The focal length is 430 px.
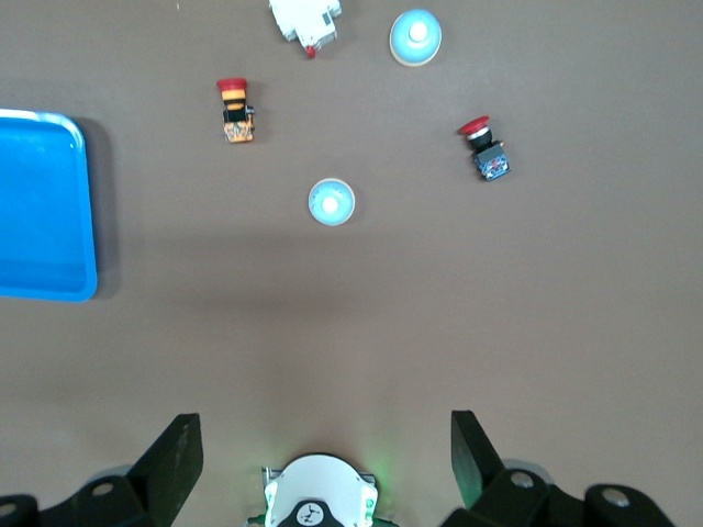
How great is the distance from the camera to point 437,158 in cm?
56.5

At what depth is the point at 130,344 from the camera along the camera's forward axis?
26.12 inches

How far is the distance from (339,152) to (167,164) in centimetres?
24.1

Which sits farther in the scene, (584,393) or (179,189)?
(584,393)

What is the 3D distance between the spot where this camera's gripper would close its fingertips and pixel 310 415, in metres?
0.547

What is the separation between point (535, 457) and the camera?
67.3 cm

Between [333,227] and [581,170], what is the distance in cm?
34.0

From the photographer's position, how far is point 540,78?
532 millimetres

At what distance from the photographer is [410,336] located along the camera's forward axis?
0.632 meters

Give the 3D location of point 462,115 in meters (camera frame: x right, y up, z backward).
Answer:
(0.141, 0.194, -0.549)

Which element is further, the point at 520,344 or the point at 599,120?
the point at 520,344

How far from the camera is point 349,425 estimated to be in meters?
0.677

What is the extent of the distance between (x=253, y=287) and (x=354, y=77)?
0.323m

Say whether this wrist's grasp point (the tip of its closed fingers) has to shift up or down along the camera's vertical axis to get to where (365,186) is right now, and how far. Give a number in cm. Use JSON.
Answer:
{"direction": "up", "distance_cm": 16.8}

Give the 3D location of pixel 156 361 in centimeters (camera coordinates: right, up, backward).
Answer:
(-31.3, -15.3, -66.9)

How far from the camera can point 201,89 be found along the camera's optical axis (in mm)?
560

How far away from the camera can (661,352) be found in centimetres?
61.6

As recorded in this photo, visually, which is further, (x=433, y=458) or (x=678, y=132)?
(x=433, y=458)

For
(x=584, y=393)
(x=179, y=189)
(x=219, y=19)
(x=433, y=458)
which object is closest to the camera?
(x=219, y=19)

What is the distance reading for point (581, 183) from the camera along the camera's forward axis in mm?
562

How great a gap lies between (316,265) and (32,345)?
484 mm

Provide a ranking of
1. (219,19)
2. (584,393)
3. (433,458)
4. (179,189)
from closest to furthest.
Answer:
1. (219,19)
2. (179,189)
3. (584,393)
4. (433,458)

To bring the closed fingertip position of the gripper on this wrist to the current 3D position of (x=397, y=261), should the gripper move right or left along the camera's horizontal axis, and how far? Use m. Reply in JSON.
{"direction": "right", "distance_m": 0.072}

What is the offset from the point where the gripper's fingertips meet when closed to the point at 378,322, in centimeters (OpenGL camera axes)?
(4.7, -2.5, -46.6)

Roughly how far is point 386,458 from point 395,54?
0.600 meters

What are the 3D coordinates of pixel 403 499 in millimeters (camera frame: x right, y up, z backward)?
(83, -393, -709)

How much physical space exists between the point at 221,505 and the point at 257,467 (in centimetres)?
11.0
